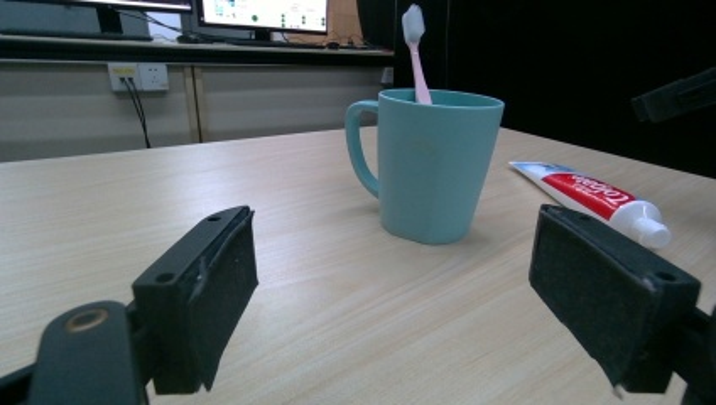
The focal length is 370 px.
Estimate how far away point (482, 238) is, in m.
0.282
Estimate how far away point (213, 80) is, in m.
1.349
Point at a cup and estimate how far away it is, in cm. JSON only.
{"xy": [434, 166], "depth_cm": 23.7}
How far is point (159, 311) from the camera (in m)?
0.062
